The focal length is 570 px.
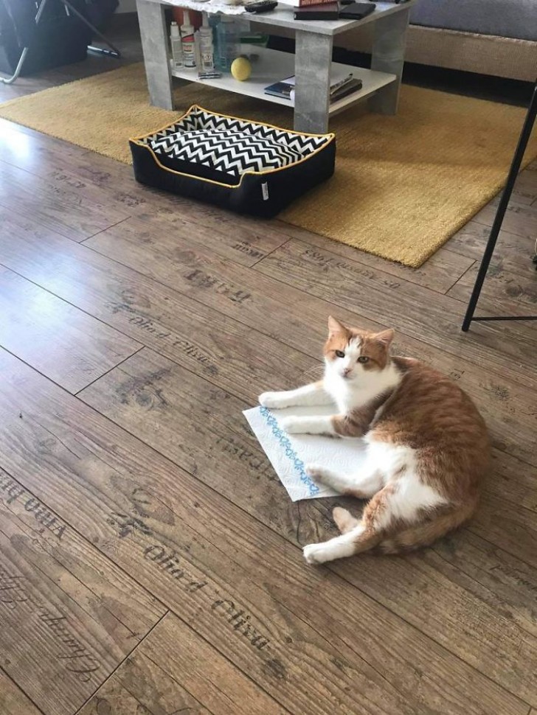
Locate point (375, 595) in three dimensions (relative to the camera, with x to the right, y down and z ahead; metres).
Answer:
(0.21, 0.46, 1.10)

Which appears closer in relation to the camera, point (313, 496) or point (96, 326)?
point (313, 496)

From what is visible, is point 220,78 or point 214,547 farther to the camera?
point 220,78

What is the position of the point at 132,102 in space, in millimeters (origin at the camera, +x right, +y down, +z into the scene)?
(-744, -1394, 3129)

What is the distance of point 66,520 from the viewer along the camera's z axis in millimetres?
1231

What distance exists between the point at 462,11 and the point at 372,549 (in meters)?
2.92

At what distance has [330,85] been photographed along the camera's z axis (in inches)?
100

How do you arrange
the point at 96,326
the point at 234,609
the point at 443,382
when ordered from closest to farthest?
the point at 234,609, the point at 443,382, the point at 96,326

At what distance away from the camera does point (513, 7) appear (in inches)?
111

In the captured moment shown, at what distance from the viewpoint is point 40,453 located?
4.50ft

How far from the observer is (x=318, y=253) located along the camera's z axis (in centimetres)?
201

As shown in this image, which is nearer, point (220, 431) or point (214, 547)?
point (214, 547)

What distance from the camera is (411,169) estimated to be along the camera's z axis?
2.47 metres

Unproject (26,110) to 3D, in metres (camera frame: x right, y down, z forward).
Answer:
(-1.30, -1.32, 3.06)

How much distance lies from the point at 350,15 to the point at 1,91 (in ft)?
7.07

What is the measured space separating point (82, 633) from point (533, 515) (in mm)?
939

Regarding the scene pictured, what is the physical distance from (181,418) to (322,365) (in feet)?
1.36

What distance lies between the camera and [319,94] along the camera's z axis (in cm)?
246

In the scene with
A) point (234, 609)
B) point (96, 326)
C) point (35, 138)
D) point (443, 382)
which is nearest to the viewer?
point (234, 609)

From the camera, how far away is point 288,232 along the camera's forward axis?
6.97 feet

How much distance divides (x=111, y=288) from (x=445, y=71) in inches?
105

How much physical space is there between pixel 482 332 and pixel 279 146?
43.9 inches

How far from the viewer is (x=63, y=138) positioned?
9.12 ft
